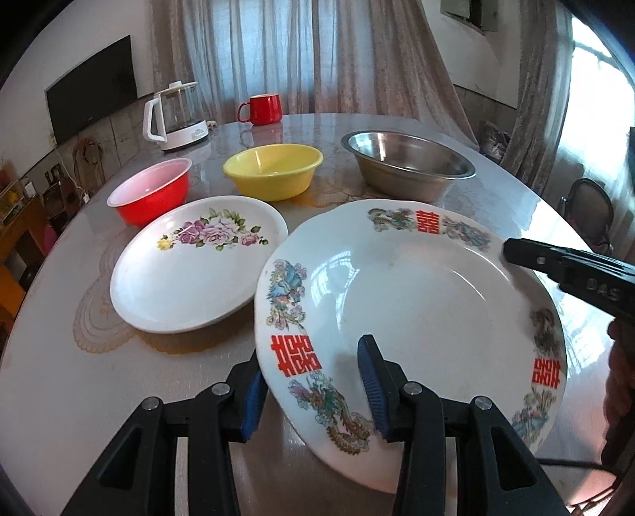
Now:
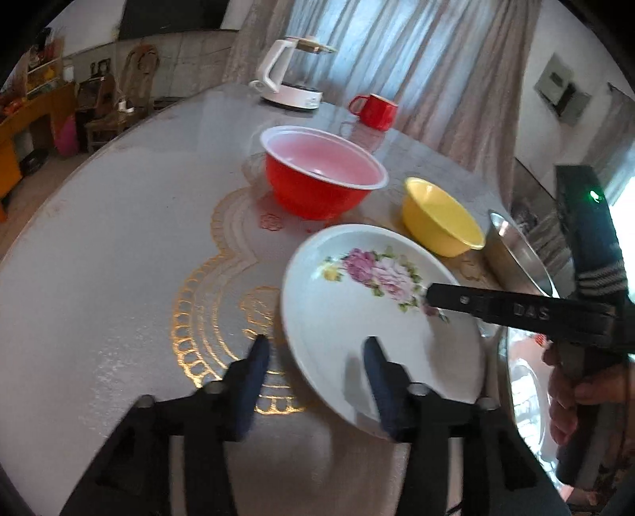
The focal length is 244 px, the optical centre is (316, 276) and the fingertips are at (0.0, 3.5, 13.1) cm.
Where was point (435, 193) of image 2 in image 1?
[269, 150]
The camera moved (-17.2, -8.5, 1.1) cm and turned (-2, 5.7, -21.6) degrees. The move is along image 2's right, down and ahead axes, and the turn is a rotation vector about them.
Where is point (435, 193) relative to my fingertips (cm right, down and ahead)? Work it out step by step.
Match in image 1: (269, 150)
Lens distortion: too large to triangulate
Depth by eye ≈ 27.7 cm
Right of the camera ≈ 15.6 cm
Down from the camera ≈ -10.9 cm
From the fingertips = (right, down, depth) − fingertips = (15.6, -10.9, 27.7) − (0.0, 3.5, 13.1) = (15.6, -14.4, 14.6) cm
Is that point where the fingertips would close? no
